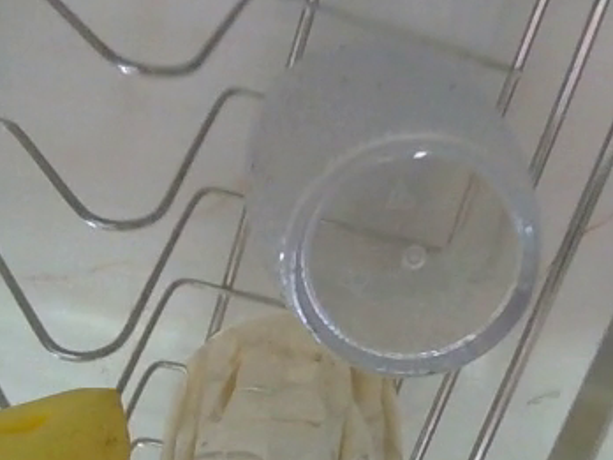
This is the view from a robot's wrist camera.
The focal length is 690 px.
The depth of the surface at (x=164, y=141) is 23.3 cm.
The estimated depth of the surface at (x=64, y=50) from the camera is 22.4 cm.
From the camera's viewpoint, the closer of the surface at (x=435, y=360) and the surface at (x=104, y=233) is the surface at (x=435, y=360).
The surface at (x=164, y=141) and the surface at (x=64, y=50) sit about 4.2 cm from each other.
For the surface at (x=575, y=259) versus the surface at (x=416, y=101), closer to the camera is the surface at (x=416, y=101).
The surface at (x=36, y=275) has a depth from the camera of 25.3 cm.
